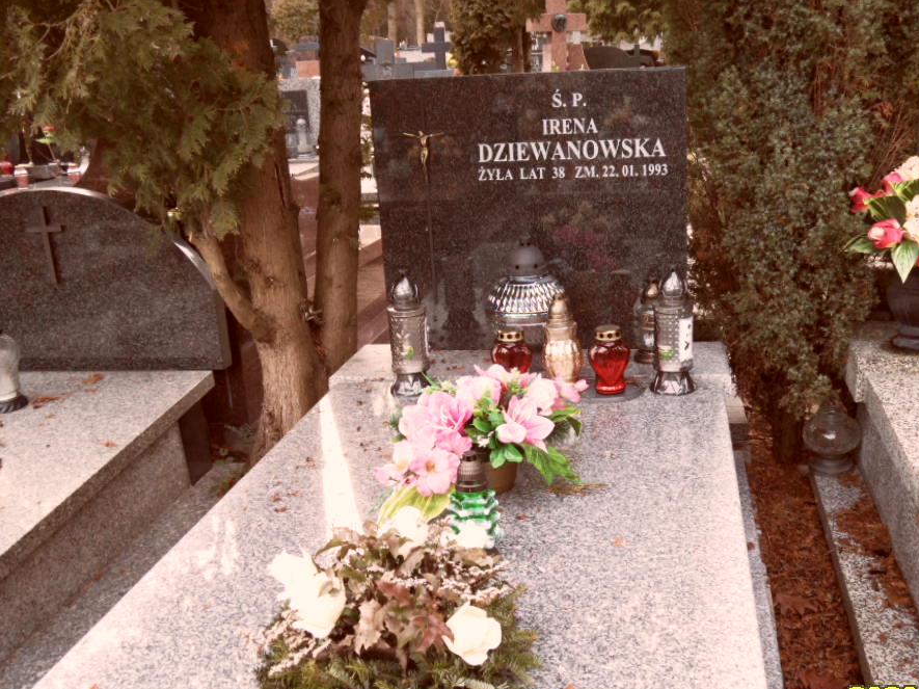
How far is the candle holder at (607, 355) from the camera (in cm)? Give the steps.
Edge pixels: (609, 324), (609, 395)
Actual span ~ 16.4 cm
Apparent span = 395 - 324 = 71 px
Focal length ~ 980 px
Depth = focal length * actual span / apparent span = 980 * 16.4 / 71 = 226.4 cm
